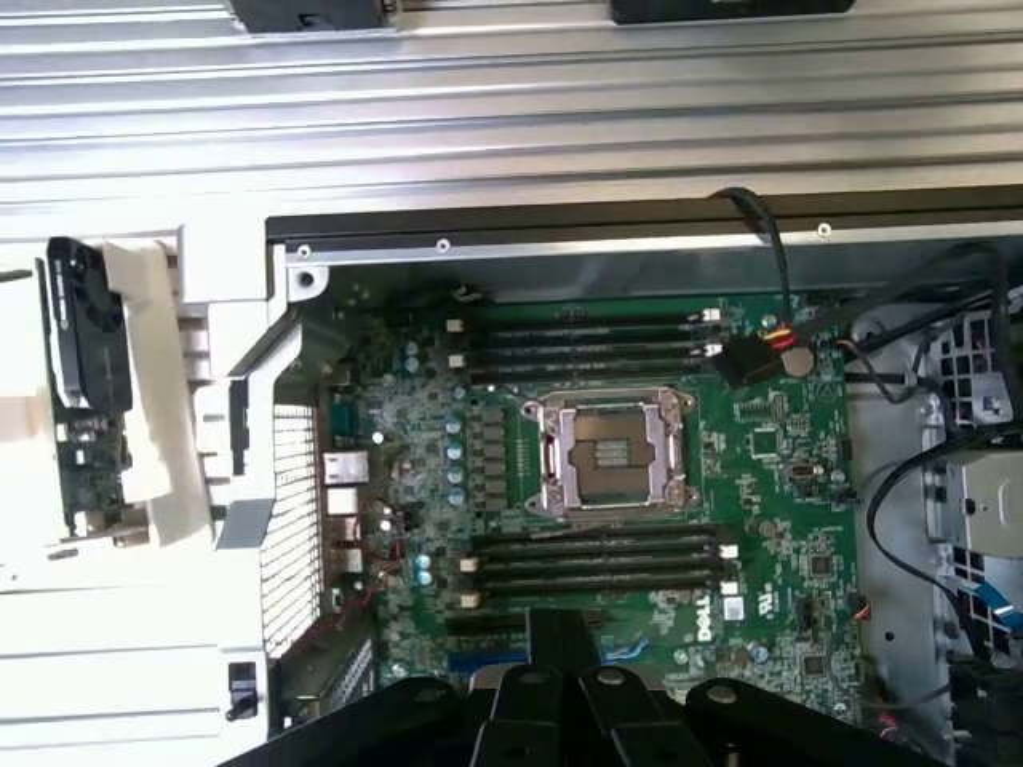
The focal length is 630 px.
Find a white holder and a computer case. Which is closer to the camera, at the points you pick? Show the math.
White holder: pixel (168, 416), depth: about 38.6 cm
Computer case: pixel (478, 242), depth: about 22.6 cm
Compare the depths: 22.6 < 38.6
Closer: computer case
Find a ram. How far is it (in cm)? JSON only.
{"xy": [600, 358], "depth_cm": 37.5}
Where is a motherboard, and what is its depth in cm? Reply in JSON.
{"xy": [768, 480], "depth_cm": 37.3}
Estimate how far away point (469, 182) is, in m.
0.399
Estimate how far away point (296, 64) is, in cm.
40.2
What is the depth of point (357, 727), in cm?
9.1
